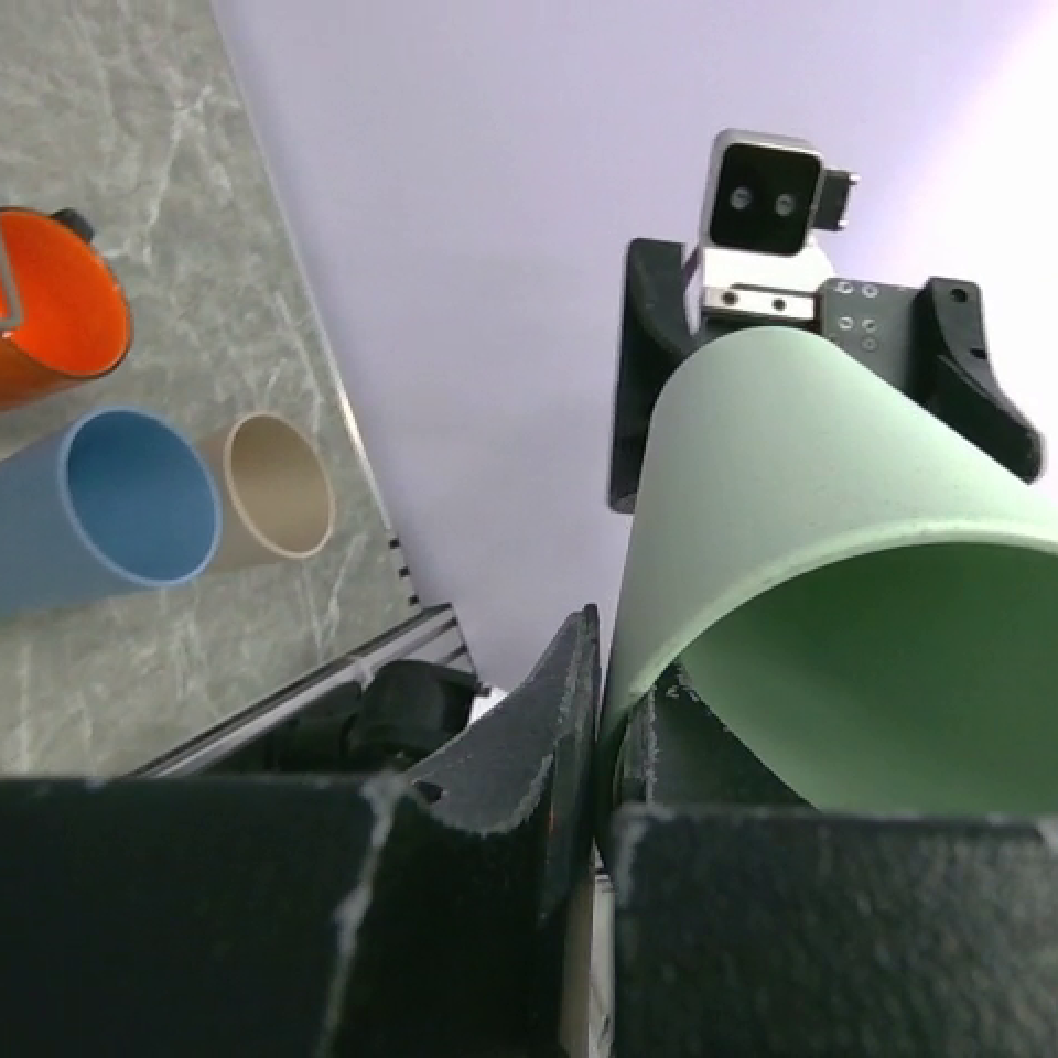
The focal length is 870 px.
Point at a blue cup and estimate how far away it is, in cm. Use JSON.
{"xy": [106, 508], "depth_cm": 44.0}
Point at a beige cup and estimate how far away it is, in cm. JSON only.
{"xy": [274, 483], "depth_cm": 53.5}
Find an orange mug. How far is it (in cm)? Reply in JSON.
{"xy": [69, 340], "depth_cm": 46.4}
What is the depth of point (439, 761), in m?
0.086
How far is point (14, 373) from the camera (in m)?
0.416
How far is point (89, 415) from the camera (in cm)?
38.0
